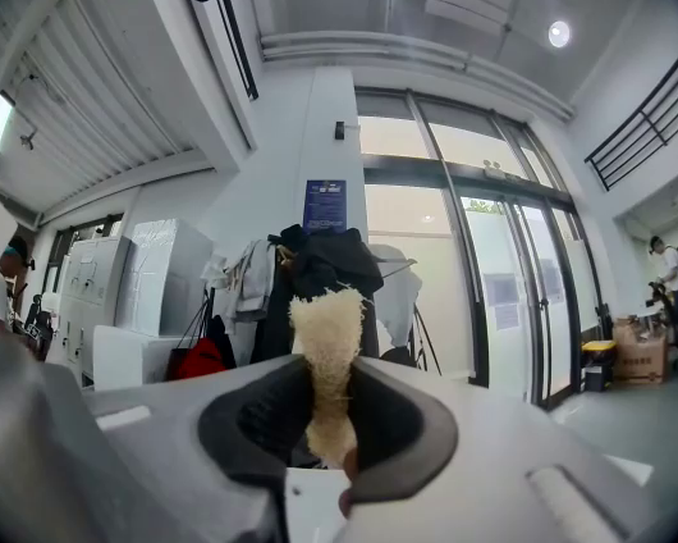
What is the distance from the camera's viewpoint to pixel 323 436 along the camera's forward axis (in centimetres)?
9.7

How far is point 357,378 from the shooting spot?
90 millimetres

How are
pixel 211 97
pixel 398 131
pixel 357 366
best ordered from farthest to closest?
pixel 398 131 > pixel 211 97 > pixel 357 366

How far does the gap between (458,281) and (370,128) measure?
82.85 inches

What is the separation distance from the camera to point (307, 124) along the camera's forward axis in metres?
1.596

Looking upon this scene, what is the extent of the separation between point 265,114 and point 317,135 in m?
0.784

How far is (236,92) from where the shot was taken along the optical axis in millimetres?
984

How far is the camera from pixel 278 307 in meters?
0.765

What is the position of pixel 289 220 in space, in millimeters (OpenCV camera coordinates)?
(-348, -356, 1303)

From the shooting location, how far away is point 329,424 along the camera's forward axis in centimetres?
9.7

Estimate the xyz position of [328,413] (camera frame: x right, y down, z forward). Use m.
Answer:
(-0.006, 0.081, 0.096)

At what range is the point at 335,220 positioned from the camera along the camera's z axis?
4.267 ft

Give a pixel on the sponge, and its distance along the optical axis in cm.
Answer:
(329,331), 9.2 cm

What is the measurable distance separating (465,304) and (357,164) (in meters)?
1.523

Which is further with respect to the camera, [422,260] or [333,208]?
[422,260]

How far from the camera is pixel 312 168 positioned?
1.432 meters

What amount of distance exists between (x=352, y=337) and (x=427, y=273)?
5.588 ft

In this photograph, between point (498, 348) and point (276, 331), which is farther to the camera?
point (498, 348)
